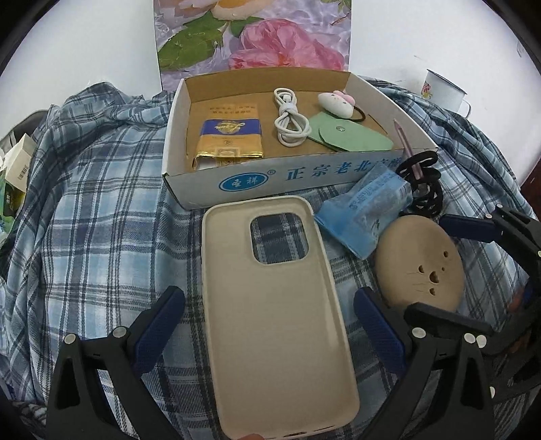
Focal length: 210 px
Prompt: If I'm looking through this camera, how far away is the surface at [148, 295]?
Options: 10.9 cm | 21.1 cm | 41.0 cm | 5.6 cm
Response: 10.9 cm

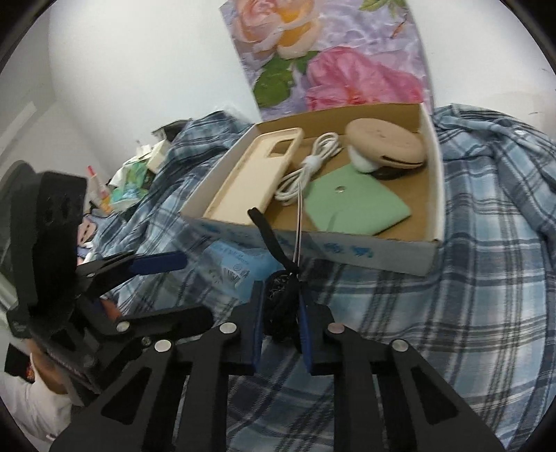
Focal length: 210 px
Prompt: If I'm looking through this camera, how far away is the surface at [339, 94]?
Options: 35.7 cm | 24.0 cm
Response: 24.0 cm

